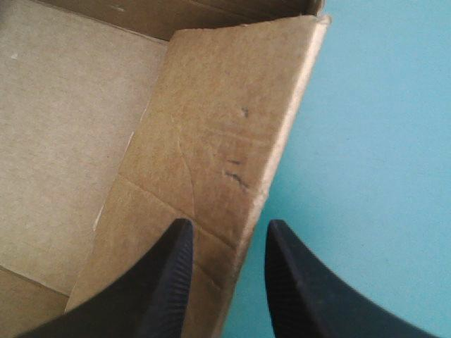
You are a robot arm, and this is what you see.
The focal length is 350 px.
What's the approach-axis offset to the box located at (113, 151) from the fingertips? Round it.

Roughly 0.11 m.

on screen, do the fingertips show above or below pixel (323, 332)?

The fingertips appear above pixel (323, 332) in the photo.

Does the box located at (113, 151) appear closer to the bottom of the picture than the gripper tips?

No.

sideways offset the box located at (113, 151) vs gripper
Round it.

It's 0.07 m to the left.

